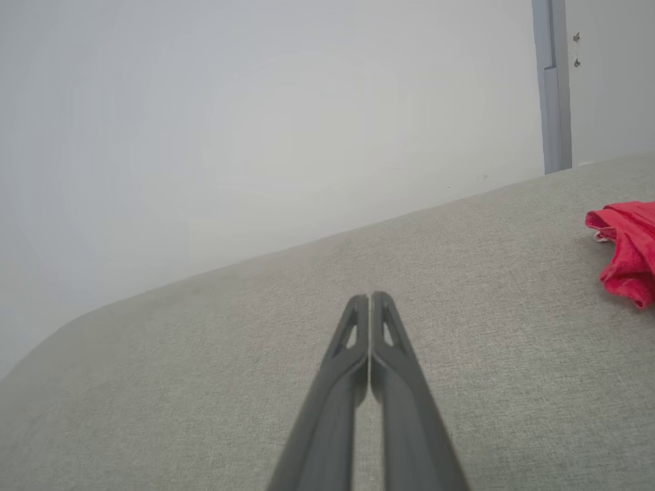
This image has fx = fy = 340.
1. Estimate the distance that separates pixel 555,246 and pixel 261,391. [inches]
About 11.3 inches, straight-line.
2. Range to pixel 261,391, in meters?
Depth: 0.287 meters.
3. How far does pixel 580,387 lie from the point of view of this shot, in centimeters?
Its depth is about 18.5 centimeters.
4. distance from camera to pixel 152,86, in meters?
0.574 meters or so.
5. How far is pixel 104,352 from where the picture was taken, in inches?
It's about 18.5 inches away.
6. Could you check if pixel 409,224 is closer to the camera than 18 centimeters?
no
